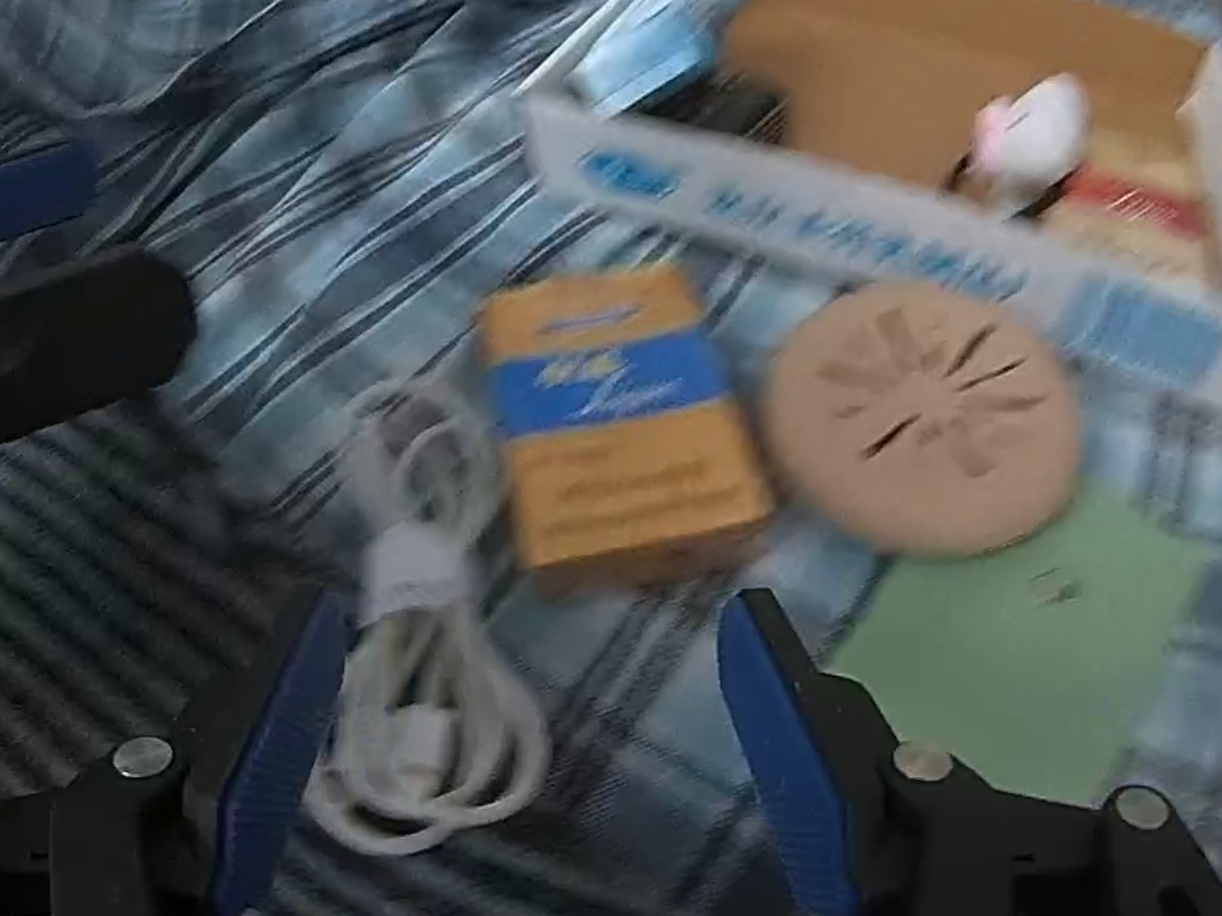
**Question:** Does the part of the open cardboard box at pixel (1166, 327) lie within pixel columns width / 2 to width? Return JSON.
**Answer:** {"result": "yes"}

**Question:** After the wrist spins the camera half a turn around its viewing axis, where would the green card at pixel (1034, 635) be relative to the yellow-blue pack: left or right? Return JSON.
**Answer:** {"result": "left"}

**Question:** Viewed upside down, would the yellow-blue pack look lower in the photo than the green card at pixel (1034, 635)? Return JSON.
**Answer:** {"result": "yes"}

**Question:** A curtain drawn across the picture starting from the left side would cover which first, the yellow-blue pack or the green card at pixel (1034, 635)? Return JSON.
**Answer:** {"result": "the yellow-blue pack"}

